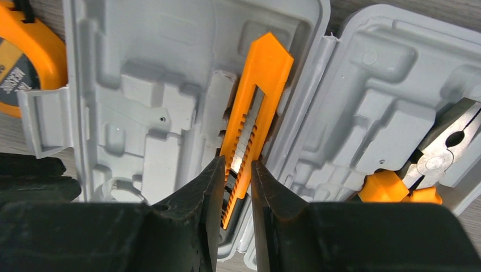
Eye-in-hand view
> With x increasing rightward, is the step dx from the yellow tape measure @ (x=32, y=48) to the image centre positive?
yes
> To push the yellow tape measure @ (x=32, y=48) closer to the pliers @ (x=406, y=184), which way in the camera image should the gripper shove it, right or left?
right
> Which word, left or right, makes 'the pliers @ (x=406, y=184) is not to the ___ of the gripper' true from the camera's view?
left
